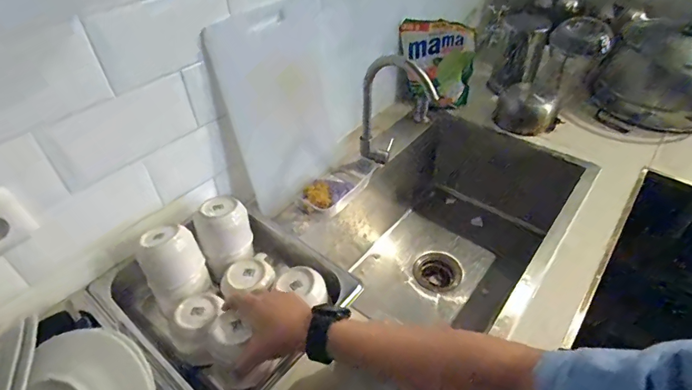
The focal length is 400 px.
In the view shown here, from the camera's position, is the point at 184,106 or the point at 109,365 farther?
the point at 184,106

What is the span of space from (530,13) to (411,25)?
33.1 centimetres

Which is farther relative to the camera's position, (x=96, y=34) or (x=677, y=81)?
(x=677, y=81)

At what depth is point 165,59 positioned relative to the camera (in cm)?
55.3

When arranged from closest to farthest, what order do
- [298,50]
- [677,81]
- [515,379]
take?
[515,379] → [298,50] → [677,81]

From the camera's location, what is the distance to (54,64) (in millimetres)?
455

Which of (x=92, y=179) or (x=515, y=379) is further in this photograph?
(x=92, y=179)

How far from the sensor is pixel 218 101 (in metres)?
0.65

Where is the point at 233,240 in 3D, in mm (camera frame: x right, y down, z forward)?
(-176, 70, 631)

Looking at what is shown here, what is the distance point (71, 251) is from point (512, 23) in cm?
110.5

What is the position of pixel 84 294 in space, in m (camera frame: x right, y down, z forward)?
(-0.378, 0.144, 0.585)

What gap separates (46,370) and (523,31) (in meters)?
1.15

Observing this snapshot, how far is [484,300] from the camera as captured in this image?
1.12 meters

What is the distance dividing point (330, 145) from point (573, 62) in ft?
2.18

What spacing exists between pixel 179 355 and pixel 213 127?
1.144 ft

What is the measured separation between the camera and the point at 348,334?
1.409 feet

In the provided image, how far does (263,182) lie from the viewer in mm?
783

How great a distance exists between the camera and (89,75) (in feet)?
1.60

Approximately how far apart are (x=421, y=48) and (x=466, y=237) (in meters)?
0.52

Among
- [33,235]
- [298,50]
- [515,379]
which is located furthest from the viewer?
[298,50]

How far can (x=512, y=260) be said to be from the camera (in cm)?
107.5

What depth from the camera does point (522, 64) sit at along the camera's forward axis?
1125 millimetres

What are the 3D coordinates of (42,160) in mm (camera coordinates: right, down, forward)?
(-363, -41, 485)
